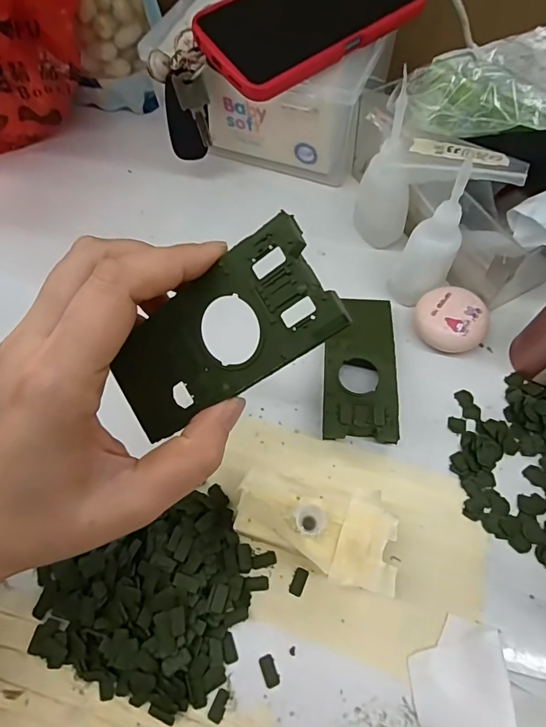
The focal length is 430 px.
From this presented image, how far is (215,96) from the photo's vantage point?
347 millimetres

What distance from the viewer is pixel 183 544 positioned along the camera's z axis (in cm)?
24.3

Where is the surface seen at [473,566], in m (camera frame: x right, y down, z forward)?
(0.114, 0.116, 0.246)

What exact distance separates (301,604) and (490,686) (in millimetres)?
98

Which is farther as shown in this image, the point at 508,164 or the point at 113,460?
the point at 508,164

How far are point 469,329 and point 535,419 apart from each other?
70 mm

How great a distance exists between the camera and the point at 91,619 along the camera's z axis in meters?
0.228

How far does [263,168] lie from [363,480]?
298mm

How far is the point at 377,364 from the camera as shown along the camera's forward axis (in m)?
0.283

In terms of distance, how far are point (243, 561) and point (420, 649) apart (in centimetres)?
10.4

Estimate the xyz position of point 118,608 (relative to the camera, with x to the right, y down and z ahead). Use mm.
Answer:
(-81, 129, 227)

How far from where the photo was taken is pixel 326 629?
235 mm

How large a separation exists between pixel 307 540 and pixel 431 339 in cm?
15.6

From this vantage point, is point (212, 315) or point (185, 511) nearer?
point (212, 315)

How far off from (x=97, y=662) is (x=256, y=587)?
0.089 metres

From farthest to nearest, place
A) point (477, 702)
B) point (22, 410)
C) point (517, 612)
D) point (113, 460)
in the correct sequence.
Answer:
point (517, 612) → point (477, 702) → point (113, 460) → point (22, 410)

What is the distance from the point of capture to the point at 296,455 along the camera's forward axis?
10.98 inches

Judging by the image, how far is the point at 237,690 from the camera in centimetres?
22.5

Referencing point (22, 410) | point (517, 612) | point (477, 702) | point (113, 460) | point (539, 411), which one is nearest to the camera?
point (22, 410)

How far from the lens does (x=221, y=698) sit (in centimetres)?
22.3

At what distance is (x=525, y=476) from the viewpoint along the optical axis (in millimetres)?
266

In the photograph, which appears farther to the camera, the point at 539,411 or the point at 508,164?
the point at 539,411

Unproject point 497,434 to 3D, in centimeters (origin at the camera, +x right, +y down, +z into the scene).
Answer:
(14.1, 4.5, 27.2)
